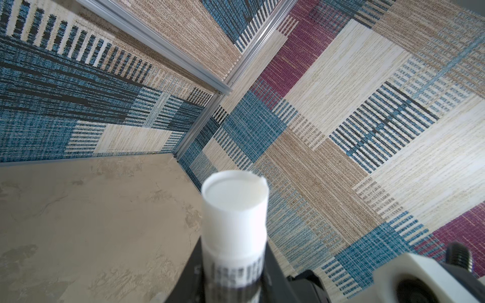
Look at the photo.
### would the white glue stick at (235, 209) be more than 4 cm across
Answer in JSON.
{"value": false}

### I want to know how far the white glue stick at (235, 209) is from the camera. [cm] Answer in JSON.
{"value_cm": 5.2}

